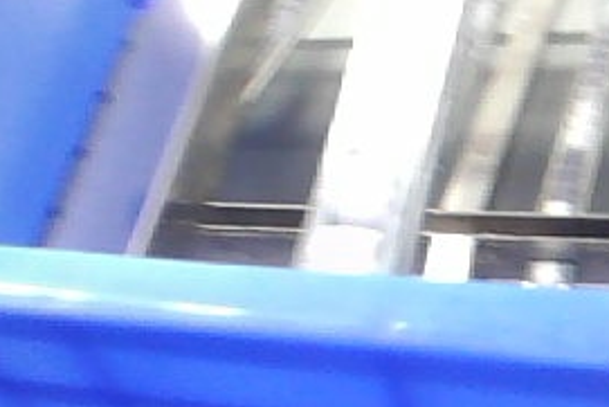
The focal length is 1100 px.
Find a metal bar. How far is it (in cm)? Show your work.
Pixel: (407, 55)
Endpoints: (354, 47), (461, 74)
Span in the image = √((461 - 354)² + (74 - 47)²) = 110 px
True span ≈ 4.9 cm
Depth = focal length × true span / span in the image = 1100 × 4.9 / 110 = 49.0 cm
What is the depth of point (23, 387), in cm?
24.5
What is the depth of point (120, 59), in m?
0.482
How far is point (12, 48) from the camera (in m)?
0.406
